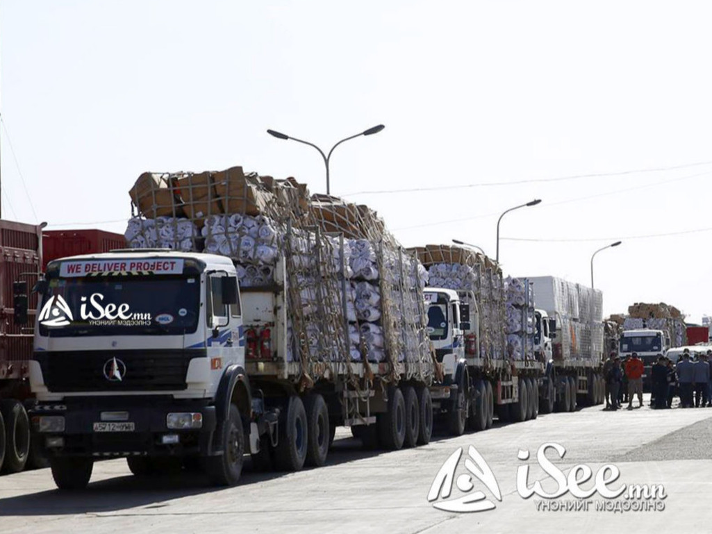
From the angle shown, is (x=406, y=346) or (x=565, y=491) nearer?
(x=565, y=491)

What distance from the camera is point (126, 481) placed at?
68.4 ft

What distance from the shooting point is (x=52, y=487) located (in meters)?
19.9

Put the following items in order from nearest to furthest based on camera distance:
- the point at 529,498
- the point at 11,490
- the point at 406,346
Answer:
1. the point at 529,498
2. the point at 11,490
3. the point at 406,346

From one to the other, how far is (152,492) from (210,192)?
171 inches

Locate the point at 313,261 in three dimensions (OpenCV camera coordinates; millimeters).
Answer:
(-600, -79, 22091)

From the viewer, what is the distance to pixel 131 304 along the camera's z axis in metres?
17.9

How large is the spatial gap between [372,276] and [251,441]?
213 inches

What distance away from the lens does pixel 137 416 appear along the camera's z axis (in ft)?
58.3

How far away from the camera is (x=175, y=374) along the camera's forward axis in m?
17.7

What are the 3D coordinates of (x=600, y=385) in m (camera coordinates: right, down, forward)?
(8.34, 4.03, 53.31)

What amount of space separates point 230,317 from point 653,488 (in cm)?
562

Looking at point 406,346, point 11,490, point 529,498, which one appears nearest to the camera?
point 529,498

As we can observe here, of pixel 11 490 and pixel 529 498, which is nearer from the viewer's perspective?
pixel 529 498

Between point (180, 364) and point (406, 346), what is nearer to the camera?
point (180, 364)

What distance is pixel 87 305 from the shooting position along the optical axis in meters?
18.0

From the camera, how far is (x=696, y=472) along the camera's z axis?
59.6 feet

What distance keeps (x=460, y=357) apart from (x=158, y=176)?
1118cm

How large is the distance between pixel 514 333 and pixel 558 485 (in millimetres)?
21100

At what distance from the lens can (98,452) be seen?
1790 cm

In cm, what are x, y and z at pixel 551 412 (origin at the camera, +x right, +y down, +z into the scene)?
(546, 406, 4370)

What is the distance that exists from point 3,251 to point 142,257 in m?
4.61

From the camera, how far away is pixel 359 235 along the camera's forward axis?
24749 mm
